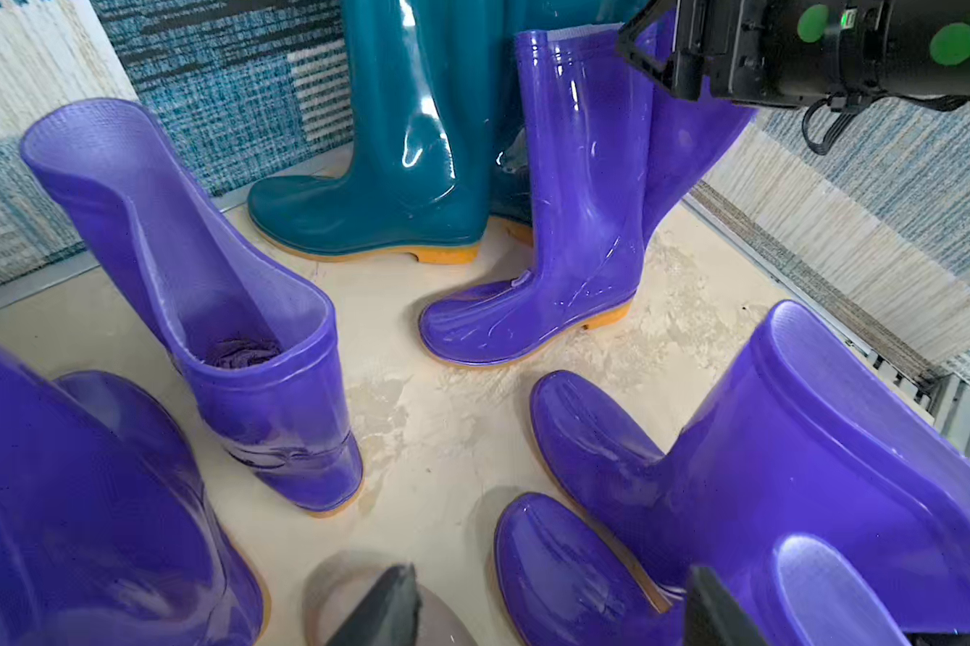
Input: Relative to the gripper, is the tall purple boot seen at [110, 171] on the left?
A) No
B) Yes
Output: B
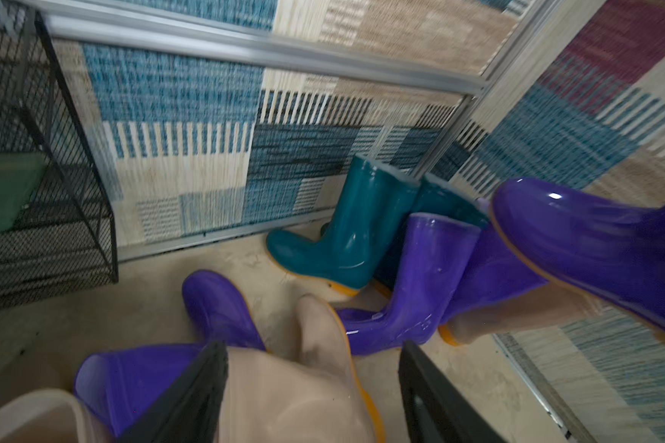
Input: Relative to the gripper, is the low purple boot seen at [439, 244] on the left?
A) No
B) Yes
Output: A
